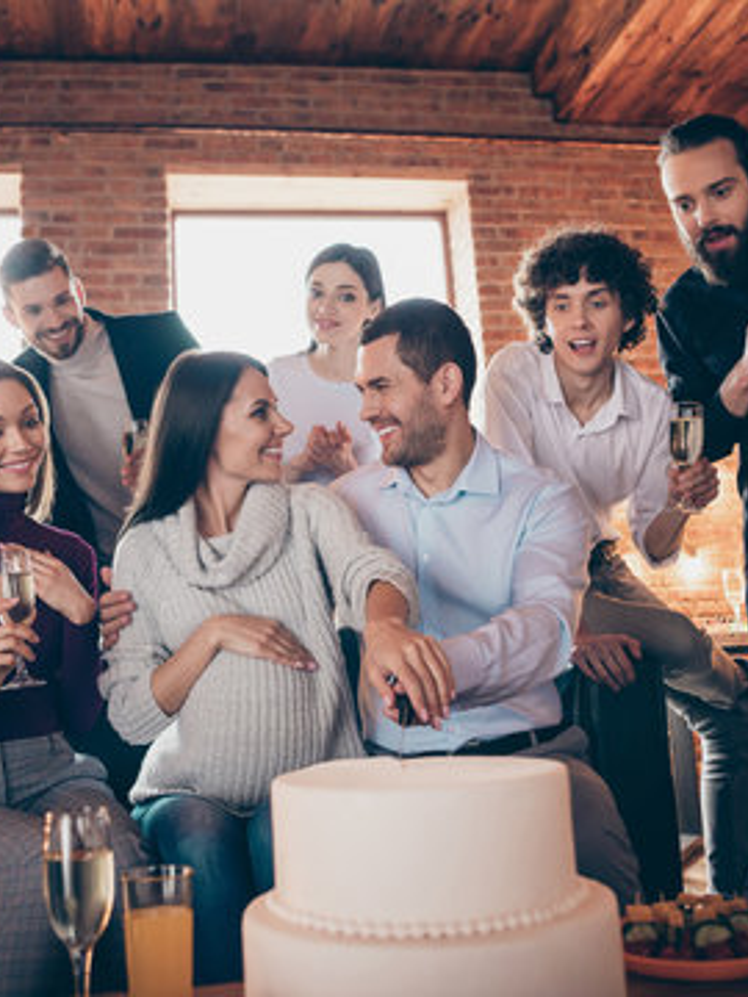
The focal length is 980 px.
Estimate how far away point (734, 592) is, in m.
4.805
